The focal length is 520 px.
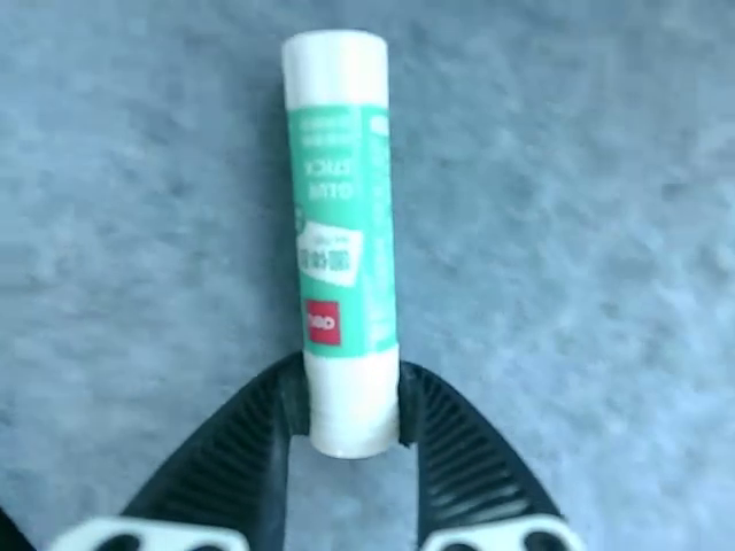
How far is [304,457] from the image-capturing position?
136 millimetres

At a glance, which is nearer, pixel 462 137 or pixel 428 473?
pixel 428 473

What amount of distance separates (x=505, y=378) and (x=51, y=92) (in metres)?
0.127

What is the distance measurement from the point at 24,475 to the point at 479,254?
0.437 feet

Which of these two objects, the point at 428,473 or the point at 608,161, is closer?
the point at 428,473

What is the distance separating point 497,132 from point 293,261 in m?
0.057

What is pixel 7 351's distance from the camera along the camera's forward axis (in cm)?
12.9

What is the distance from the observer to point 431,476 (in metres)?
0.090

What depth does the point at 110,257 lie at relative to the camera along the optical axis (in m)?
0.125

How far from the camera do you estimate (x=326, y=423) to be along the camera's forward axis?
0.109 metres

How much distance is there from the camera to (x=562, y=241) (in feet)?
0.416

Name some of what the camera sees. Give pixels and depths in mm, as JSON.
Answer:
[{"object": "glue stick", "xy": [341, 219], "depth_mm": 108}, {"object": "grey carpet", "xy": [597, 172], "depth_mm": 123}]

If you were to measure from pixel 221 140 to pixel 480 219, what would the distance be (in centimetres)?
6.4

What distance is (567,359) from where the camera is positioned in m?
0.134

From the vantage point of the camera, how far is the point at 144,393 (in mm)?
133

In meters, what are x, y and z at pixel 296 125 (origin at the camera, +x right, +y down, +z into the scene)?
(-0.017, -0.031, 0.107)

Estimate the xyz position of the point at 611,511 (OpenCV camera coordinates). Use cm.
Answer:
(6.4, 6.5, 14.4)
